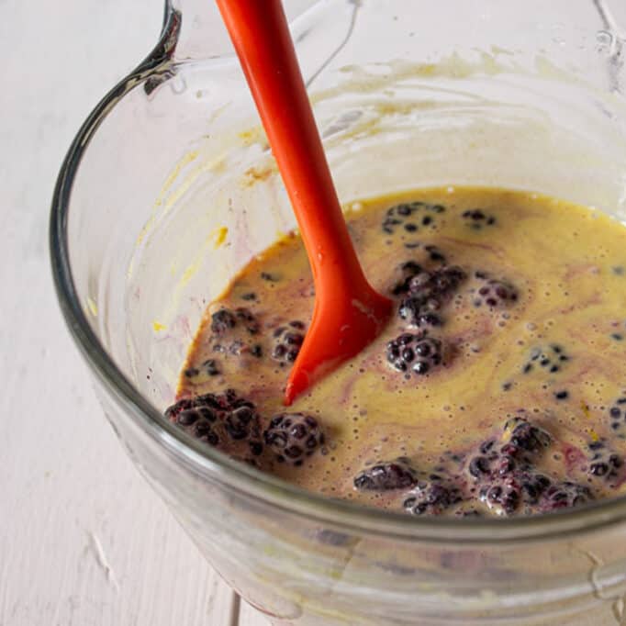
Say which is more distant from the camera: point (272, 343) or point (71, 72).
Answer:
point (71, 72)
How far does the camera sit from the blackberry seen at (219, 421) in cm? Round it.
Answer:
47 centimeters
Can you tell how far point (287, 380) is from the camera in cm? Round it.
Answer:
49 centimeters
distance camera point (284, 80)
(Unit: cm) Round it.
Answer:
46 centimeters
